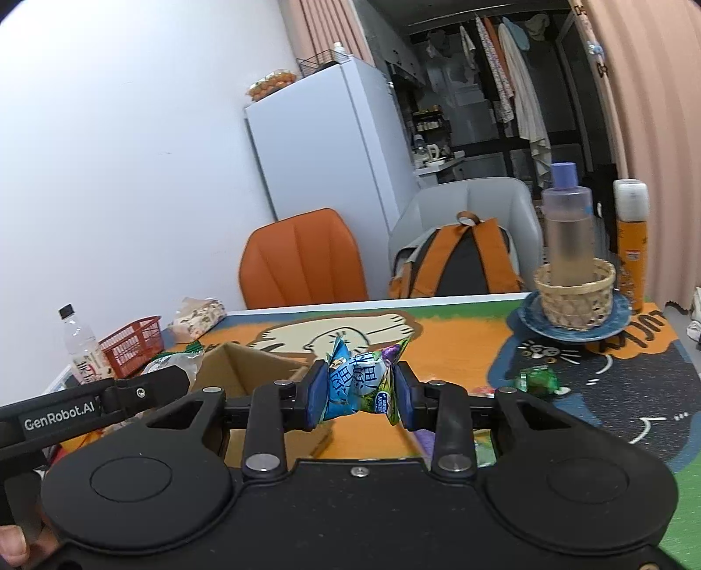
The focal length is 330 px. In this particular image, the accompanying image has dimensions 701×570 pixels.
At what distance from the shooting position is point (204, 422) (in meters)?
0.070

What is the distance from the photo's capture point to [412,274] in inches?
33.93

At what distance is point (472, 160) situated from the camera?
2.978 m

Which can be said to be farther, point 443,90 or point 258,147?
point 443,90

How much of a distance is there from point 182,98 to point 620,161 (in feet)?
6.159

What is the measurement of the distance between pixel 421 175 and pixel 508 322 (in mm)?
1591

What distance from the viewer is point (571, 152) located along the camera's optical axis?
2475mm

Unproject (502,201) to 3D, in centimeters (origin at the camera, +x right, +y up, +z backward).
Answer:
(38.9, 23.9, -80.8)

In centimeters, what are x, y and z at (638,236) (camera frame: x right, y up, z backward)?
(36.9, 7.0, -31.0)

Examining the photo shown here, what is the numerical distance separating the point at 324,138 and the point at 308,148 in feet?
0.272

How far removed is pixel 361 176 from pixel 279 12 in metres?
1.421

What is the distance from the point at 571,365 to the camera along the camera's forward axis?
32.3 centimetres

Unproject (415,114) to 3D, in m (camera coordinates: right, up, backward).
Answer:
(0.550, 1.721, -2.866)

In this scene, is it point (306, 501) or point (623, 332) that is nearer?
point (306, 501)

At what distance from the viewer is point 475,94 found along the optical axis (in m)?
2.738

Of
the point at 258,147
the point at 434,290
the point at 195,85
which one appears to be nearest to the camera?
the point at 434,290

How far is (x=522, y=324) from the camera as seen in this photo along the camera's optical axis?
1.432ft

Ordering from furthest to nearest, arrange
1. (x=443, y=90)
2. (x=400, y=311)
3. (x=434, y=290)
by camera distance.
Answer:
1. (x=443, y=90)
2. (x=434, y=290)
3. (x=400, y=311)

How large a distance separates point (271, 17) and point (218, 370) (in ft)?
6.643

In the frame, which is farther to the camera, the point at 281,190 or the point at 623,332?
the point at 281,190

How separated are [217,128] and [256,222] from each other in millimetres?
440

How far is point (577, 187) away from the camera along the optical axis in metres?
0.311

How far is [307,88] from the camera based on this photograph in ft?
3.574
